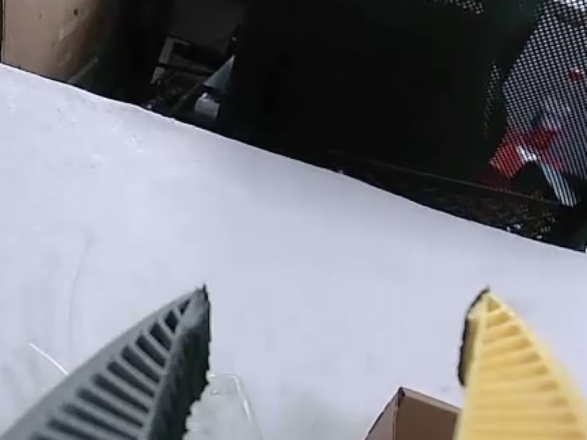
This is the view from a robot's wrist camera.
- Say which is nearer to the lens: the spot at pixel (481, 245) or the spot at pixel (196, 33).
= spot at pixel (481, 245)
- Say which is nearer to the lens: the spot at pixel (349, 22) or the spot at pixel (276, 303).
= spot at pixel (276, 303)
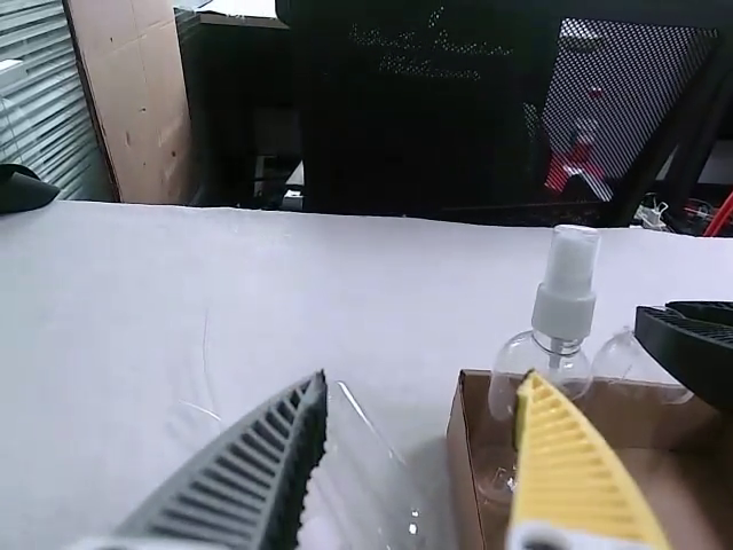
- Say which is nearer to the lens: the spot at pixel (596, 167) or the spot at pixel (446, 400).
= spot at pixel (446, 400)
- Say which is nearer to the lens: the spot at pixel (151, 471) or the spot at pixel (143, 387).
= spot at pixel (151, 471)
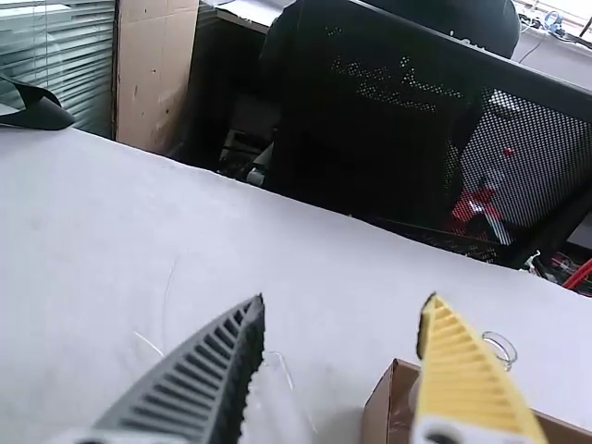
- Say which is nearer to the lens: the spot at pixel (82, 353) or the spot at pixel (427, 158).
= spot at pixel (82, 353)
- Say which is nearer to the lens: the spot at pixel (302, 77) or the spot at pixel (82, 125).
= spot at pixel (302, 77)
